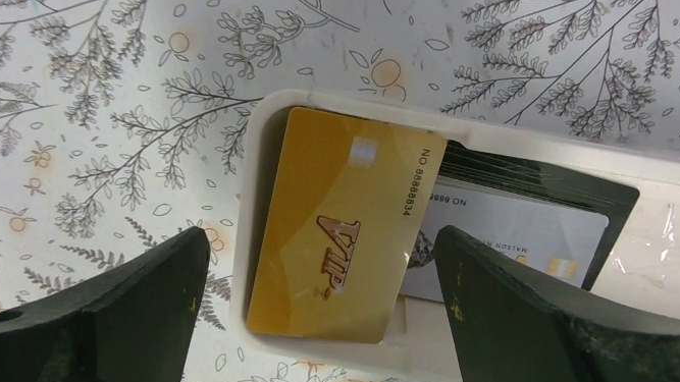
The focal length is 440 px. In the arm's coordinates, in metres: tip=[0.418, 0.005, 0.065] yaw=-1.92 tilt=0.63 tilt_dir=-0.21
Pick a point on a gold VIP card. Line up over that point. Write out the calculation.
Gold VIP card: pixel (359, 164)
Going straight down, the gripper lands at: (321, 233)
Gap right in the image: about 0.013 m
Gap up in the image: about 0.024 m
Image right, in the arm's axes = (cos(yaw), sin(yaw)) = (cos(-1.92), sin(-1.92)) = (-0.342, -0.940)
Image up, in the arm's axes = (-sin(yaw), cos(yaw)) = (0.940, -0.342)
Move = gap right * image right + gap up * image up = 0.013 * (-0.342, -0.940) + 0.024 * (0.940, -0.342) = (0.018, -0.020) m
New position = tip + move = (0.418, 0.005) + (0.018, -0.020) = (0.436, -0.015) m
Length of the move = sqrt(0.018^2 + (-0.020)^2) = 0.027 m
Lined up already (within 0.02 m)? 0.027 >= 0.02, so no
